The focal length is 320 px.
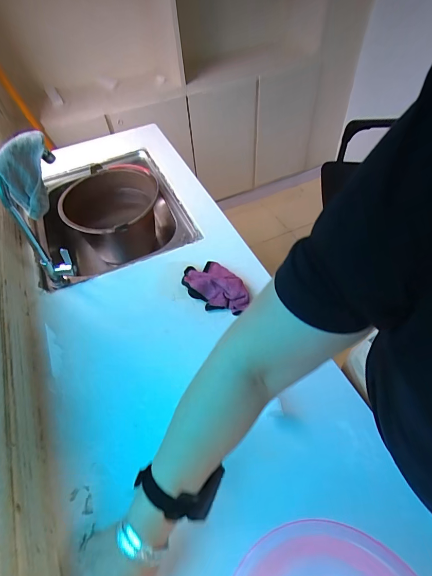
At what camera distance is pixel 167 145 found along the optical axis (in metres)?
1.204

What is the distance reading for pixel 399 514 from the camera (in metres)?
0.449

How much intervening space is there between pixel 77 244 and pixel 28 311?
0.426 metres

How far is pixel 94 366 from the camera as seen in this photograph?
2.002ft

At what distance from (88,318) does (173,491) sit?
1.415 feet

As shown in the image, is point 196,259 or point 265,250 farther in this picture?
point 265,250

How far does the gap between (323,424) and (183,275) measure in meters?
0.407

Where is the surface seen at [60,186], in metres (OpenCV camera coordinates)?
(-0.529, -0.344, 1.102)

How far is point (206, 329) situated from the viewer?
2.103 ft

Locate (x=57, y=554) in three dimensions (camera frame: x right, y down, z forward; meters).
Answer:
(-0.209, 0.352, 0.429)

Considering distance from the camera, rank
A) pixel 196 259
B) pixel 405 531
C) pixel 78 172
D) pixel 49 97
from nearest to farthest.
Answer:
1. pixel 405 531
2. pixel 196 259
3. pixel 78 172
4. pixel 49 97

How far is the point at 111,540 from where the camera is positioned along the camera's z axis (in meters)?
0.374

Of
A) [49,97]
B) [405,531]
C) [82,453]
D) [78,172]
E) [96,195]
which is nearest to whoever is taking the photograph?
[405,531]

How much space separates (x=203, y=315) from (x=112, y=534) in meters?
0.382

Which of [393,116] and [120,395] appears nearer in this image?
[120,395]

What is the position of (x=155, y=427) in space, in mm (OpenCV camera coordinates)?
(-99, 227, 529)

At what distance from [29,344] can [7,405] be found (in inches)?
6.71

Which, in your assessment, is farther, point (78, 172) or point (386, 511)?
point (78, 172)

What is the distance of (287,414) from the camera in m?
0.517

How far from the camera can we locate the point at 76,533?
0.452m

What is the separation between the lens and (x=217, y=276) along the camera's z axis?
692 mm

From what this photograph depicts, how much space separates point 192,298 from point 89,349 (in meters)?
0.227

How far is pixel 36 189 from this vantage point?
0.622 m
